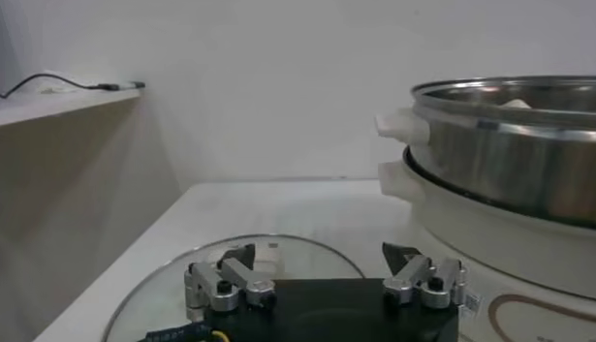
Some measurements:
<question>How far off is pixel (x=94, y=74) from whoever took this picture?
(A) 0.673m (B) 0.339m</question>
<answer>(A) 0.673m</answer>
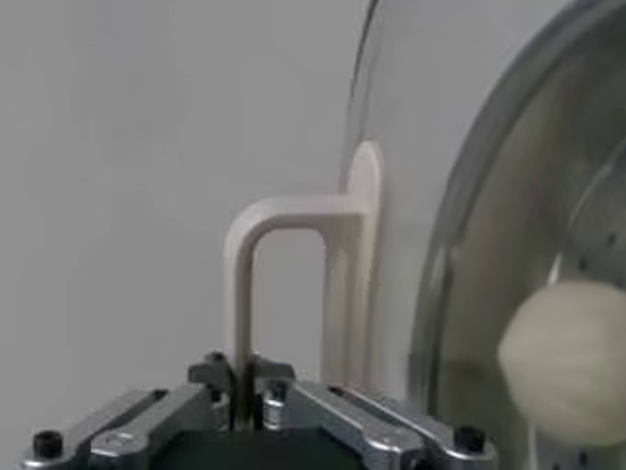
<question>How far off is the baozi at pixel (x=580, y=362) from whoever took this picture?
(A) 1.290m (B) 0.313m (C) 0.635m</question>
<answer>(B) 0.313m</answer>
